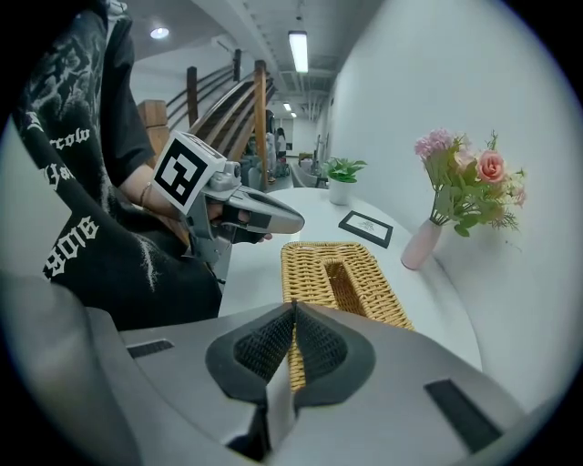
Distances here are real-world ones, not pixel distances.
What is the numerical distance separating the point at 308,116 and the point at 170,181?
16.788 ft

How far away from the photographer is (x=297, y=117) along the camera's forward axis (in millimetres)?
3669

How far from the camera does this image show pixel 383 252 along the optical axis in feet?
1.088

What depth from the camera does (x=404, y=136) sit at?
418mm

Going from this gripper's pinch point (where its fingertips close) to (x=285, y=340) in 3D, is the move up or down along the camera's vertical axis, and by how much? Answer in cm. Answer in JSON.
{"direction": "down", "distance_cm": 2.1}

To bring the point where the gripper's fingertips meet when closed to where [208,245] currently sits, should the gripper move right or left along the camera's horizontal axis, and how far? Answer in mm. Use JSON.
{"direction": "left", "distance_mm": 112}

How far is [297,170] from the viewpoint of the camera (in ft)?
3.654

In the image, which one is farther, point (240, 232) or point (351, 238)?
point (351, 238)

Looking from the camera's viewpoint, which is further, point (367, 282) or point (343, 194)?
point (343, 194)

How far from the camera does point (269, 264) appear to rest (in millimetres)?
300

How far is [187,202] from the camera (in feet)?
0.387

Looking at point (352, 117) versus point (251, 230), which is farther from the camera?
point (352, 117)

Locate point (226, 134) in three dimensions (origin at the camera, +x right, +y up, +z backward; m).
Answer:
(-0.783, 1.150, -1.272)

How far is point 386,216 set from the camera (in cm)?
48.6

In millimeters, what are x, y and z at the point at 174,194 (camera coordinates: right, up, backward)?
(-125, 42, -114)

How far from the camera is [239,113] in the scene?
1421 mm

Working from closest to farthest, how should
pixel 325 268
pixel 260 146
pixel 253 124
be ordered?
pixel 325 268
pixel 253 124
pixel 260 146

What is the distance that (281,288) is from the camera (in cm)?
25.5

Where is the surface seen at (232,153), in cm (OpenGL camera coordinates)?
(-82.7, 108.4, -158.4)

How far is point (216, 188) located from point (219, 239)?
0.230ft

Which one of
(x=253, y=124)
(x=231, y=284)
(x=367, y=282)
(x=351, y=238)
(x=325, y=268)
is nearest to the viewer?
(x=367, y=282)

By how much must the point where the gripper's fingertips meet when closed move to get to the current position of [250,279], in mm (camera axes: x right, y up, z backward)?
(-83, -38, -161)

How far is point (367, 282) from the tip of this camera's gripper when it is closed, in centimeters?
10.7

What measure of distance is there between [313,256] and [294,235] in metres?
0.198

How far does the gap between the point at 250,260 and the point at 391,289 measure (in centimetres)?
27.5

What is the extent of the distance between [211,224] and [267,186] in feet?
9.494

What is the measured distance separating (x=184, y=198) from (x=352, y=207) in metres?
0.544
